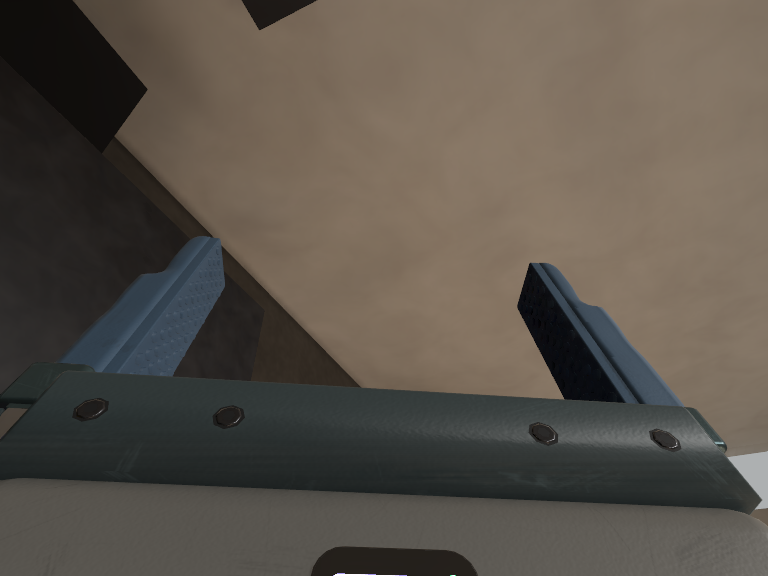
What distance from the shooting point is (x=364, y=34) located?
138.7cm

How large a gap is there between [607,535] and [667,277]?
2655 mm

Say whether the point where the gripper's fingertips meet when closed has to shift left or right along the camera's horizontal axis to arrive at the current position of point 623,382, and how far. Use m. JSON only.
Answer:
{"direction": "right", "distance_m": 0.061}

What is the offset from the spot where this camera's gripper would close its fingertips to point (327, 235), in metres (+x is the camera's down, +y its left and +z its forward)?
(-0.235, 0.256, 1.858)

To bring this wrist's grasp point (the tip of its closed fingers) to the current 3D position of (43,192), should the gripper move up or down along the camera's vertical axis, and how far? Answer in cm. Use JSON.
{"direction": "up", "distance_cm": 9.9}

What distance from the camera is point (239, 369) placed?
70.5 cm

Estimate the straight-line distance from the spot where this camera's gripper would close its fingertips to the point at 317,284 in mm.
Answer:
2139

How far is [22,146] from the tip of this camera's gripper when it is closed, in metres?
0.514

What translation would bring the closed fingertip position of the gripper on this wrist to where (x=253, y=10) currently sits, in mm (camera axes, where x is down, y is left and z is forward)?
(-607, 285, 811)

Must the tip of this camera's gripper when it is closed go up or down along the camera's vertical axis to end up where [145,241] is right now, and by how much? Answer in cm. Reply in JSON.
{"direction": "up", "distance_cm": 5.8}

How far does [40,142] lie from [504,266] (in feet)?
6.467

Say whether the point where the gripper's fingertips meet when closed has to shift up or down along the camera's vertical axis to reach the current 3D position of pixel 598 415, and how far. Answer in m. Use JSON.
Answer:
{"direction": "down", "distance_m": 0.027}

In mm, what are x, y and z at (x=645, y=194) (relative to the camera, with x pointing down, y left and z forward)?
(-398, -1114, 1880)

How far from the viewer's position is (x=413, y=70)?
4.833ft

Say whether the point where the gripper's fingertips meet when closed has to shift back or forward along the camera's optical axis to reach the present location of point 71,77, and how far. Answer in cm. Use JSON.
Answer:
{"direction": "forward", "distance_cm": 76.5}

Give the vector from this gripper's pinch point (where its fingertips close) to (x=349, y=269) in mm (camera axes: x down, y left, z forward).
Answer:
(-87, 169, 2031)

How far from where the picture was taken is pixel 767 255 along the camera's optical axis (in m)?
2.177

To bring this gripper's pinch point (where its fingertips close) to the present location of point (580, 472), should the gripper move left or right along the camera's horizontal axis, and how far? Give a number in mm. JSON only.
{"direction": "right", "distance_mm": 32}

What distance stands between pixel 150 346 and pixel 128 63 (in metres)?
1.712

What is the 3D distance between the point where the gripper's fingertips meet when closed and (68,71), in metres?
1.103
